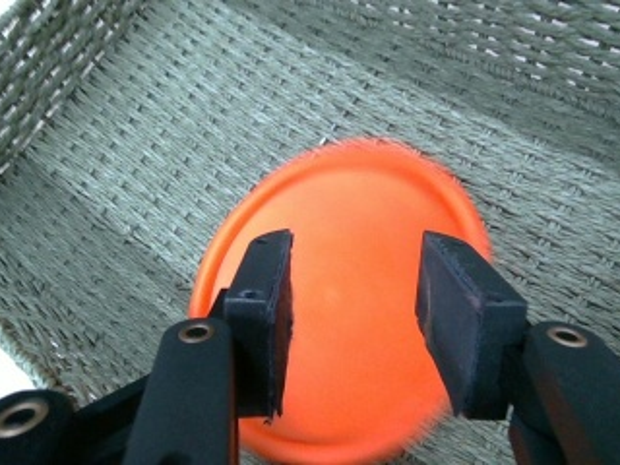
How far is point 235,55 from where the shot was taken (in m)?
0.283

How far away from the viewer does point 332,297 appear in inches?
8.14

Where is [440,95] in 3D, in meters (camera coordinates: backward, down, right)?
(-0.239, -0.078, 0.075)

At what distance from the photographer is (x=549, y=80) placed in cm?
22.0

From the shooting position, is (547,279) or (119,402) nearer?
(119,402)

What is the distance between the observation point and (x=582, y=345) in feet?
0.210

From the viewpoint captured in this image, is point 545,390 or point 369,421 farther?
point 369,421

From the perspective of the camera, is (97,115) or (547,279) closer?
(547,279)

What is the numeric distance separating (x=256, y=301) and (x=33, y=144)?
30.4 cm

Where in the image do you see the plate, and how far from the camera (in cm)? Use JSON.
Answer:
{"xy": [353, 192], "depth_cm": 21.7}

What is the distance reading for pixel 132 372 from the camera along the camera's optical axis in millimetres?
233

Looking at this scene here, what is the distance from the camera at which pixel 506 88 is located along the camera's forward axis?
0.759ft

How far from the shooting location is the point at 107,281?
256mm

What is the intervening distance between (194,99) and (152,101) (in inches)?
1.24

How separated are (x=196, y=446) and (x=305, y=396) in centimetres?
15.8

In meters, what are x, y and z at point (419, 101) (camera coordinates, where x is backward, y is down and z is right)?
(-0.242, -0.075, 0.063)

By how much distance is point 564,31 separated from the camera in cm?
18.9

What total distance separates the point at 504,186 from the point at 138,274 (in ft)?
0.695
